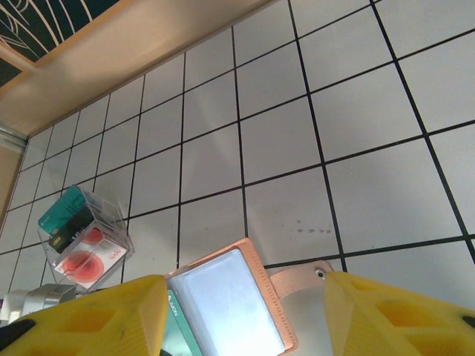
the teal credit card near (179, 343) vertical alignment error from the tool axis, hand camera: Down: 15.1 cm
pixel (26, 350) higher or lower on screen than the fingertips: Lower
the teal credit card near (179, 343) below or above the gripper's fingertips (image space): Below
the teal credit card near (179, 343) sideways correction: Left: 4.9 cm
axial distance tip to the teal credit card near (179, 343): 8.5 cm
